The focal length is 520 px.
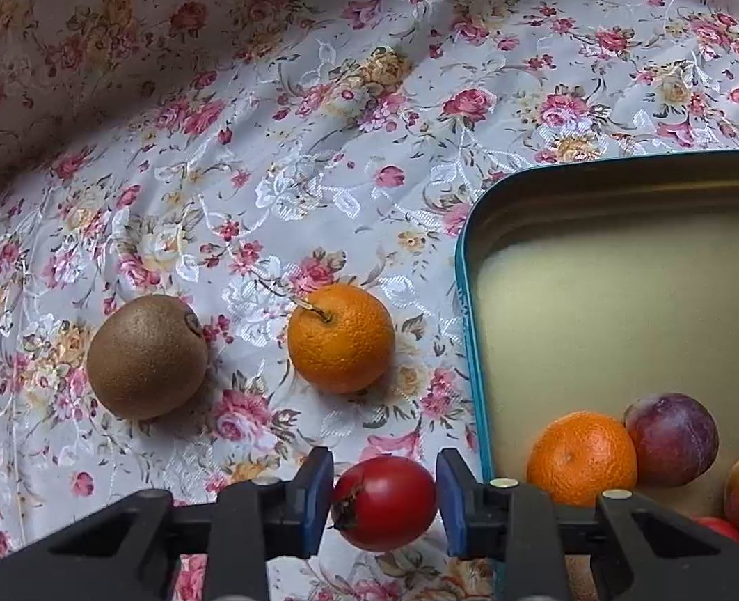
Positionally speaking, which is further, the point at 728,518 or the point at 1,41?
the point at 1,41

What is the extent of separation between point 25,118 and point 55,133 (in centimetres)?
3.0

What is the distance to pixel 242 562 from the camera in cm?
6.5

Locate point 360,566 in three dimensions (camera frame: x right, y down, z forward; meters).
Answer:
(-0.005, 0.105, 0.187)

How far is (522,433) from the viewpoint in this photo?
0.640 ft

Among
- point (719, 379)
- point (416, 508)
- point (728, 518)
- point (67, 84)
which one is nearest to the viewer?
point (416, 508)

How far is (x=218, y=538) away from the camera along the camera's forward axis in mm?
71

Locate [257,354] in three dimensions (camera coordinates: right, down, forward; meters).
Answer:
(-0.050, 0.024, 0.229)

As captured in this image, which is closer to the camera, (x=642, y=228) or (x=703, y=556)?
(x=703, y=556)

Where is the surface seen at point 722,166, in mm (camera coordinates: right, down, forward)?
(165, -66, 198)

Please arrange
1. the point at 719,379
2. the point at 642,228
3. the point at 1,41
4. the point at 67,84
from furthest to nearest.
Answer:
the point at 67,84, the point at 1,41, the point at 642,228, the point at 719,379

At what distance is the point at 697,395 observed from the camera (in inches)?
7.33

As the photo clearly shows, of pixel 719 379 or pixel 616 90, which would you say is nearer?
pixel 719 379

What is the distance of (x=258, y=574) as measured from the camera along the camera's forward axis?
0.203ft

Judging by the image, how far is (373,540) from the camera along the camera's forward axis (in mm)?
129

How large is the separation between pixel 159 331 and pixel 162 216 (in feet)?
0.33

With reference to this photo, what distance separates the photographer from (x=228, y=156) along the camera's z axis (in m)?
0.28

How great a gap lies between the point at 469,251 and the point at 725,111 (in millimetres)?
186

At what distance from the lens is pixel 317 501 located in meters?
0.10

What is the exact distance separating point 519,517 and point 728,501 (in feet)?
0.46

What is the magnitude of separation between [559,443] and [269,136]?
0.714 feet

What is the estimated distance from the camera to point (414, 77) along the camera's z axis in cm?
28.0

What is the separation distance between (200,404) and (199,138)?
15.8 cm
